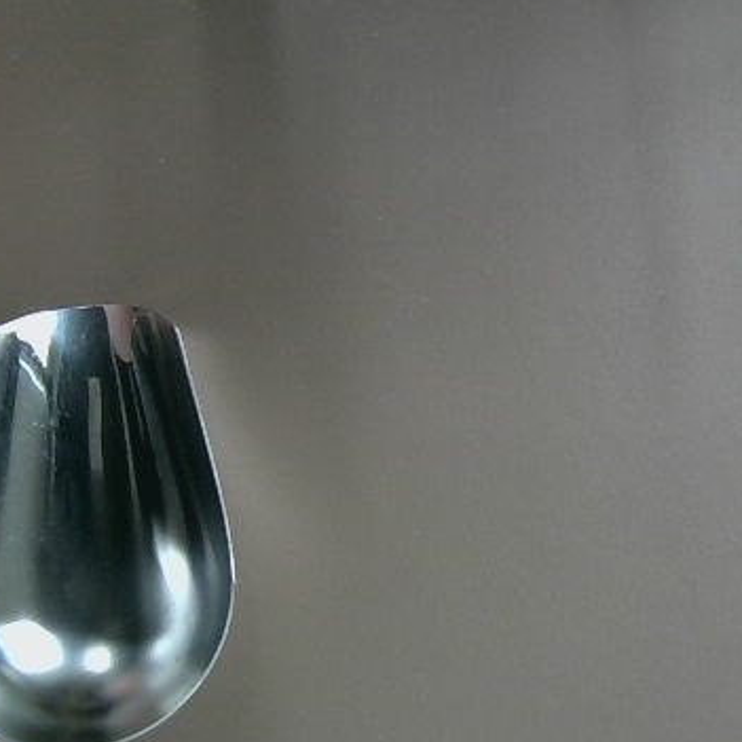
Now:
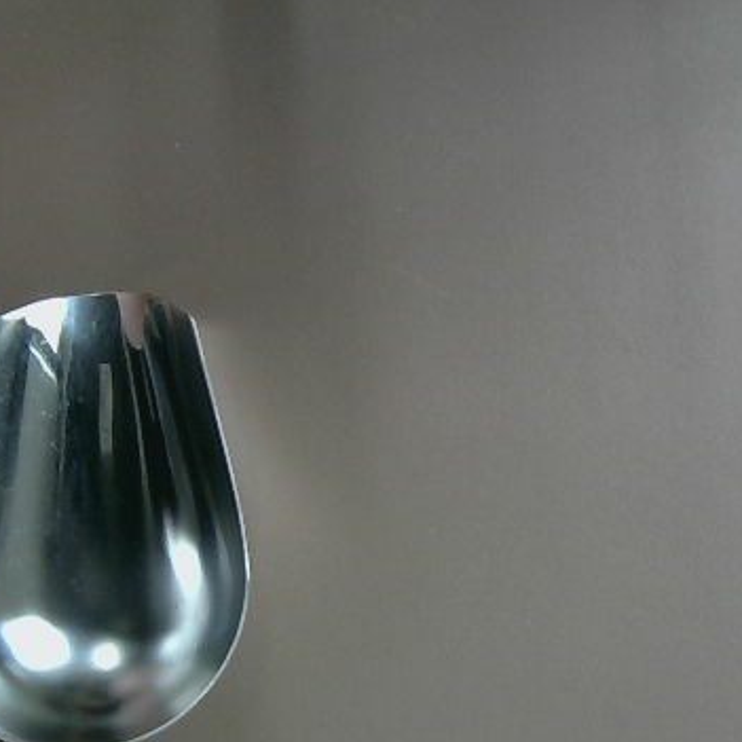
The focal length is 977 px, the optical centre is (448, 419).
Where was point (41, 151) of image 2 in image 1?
[30, 169]
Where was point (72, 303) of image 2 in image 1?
[61, 316]
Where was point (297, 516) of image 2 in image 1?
[284, 520]
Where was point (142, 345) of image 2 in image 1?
[130, 357]
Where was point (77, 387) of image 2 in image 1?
[66, 398]
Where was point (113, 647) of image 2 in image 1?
[105, 651]
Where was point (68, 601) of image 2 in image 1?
[61, 606]
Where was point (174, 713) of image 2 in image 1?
[163, 713]
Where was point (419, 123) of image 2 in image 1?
[397, 134]
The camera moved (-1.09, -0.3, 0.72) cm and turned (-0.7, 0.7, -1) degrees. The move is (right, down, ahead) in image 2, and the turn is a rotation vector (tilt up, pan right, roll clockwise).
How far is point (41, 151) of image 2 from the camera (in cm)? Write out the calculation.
Match in image 1: (30, 169)
Lens distortion: small
Corrected for the turn = (30, 169) rotated by (0.7, -0.7, 1) degrees = (19, 147)
Parallax in x = 19 - 41 = -22 px
Pixels from centre = 19 - 448 = -429 px
Depth = (focal length * move right - pixels from centre * move ahead) / parallax = (977 * (-1.09) - (-429) * 0.72) / (-22) = (-1064.93 - (-308.88)) / (-22) = -756.05 / (-22) = 34.4 cm
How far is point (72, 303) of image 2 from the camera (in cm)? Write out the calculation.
Match in image 1: (61, 316)
Lens distortion: small
Corrected for the turn = (61, 316) rotated by (0.7, -0.7, 1) degrees = (49, 296)
Parallax in x = 49 - 72 = -23 px
Pixels from centre = 49 - 448 = -399 px
Depth = (focal length * move right - pixels from centre * move ahead) / parallax = (977 * (-1.09) - (-399) * 0.72) / (-23) = (-1064.93 - (-287.28)) / (-23) = -777.65 / (-23) = 33.8 cm
